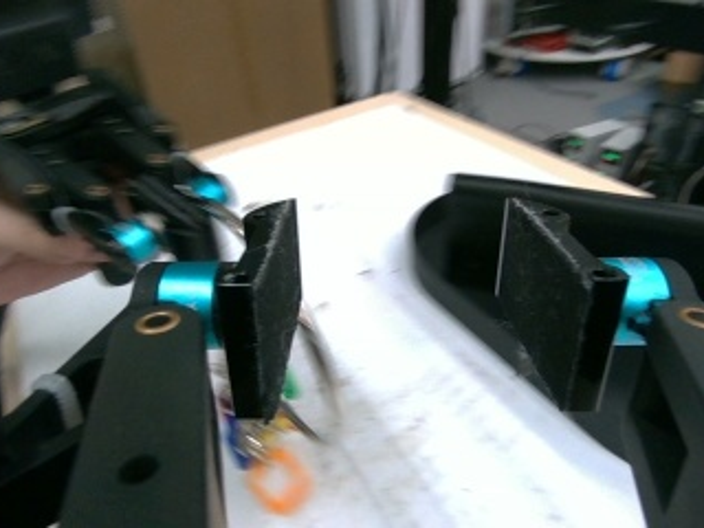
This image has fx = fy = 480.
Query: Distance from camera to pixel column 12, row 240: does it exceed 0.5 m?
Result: no
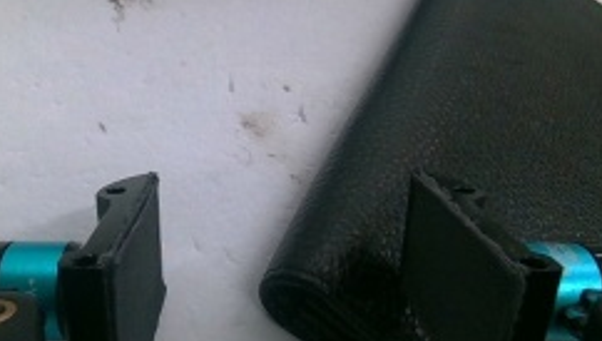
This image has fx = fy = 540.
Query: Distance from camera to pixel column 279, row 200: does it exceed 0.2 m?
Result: no
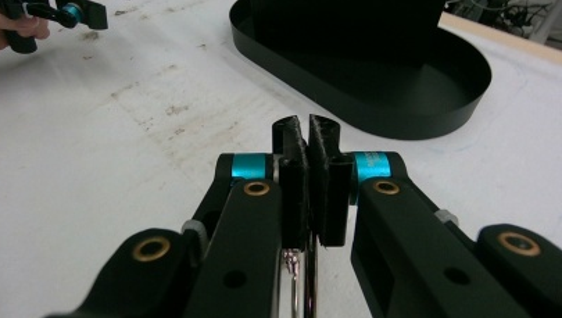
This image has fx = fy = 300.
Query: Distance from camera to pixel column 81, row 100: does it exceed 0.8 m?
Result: no
